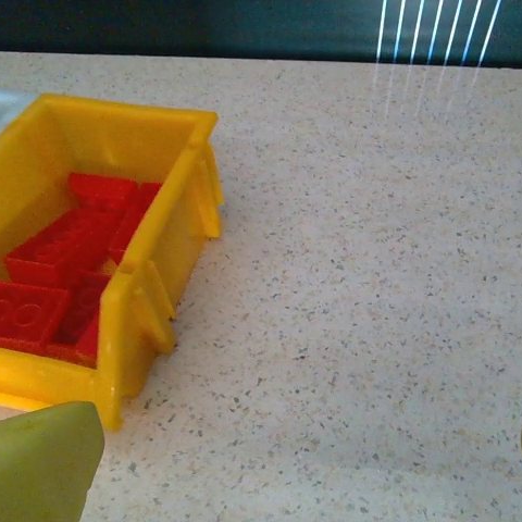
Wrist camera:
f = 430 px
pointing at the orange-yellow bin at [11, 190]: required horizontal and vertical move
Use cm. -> 17.5 centimetres to the left, 0.2 centimetres up
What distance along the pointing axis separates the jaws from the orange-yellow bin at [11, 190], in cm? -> 17.3 centimetres
